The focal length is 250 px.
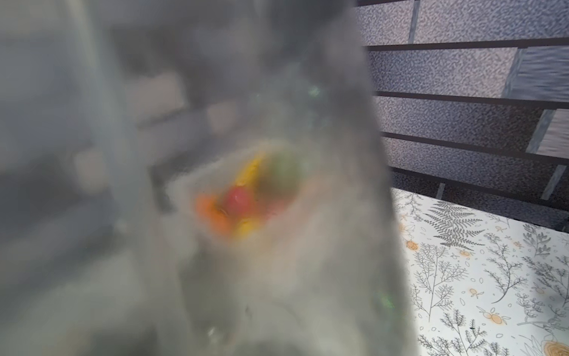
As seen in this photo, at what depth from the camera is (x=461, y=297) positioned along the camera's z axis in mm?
390

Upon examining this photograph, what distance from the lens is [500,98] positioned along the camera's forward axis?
1.743ft

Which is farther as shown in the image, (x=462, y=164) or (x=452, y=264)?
(x=462, y=164)

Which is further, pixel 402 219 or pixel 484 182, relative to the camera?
pixel 484 182

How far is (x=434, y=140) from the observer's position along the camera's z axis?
620mm

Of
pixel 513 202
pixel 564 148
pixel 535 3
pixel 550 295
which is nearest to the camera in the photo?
pixel 550 295

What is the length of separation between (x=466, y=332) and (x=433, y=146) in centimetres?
39.5

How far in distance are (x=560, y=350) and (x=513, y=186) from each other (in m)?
0.334

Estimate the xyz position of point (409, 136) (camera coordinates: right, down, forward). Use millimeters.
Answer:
(297, -92, 647)

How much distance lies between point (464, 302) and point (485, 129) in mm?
348

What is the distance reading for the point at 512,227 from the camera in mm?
512

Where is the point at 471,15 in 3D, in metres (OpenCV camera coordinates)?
(0.335, -0.273, 0.510)

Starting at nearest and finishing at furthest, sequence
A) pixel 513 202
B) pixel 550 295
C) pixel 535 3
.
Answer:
1. pixel 550 295
2. pixel 535 3
3. pixel 513 202

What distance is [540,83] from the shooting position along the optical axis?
1.622 ft

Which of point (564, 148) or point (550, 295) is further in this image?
point (564, 148)

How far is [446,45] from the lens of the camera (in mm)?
546

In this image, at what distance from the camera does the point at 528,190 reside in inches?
22.06

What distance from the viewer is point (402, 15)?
1.863 feet

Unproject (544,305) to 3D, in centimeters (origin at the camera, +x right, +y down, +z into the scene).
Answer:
(36.1, 16.8, 37.7)

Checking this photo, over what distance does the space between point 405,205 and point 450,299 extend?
22.5 cm

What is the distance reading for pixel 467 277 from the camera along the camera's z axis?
1.376ft

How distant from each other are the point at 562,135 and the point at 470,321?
377 mm

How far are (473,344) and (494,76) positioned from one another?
0.446 meters
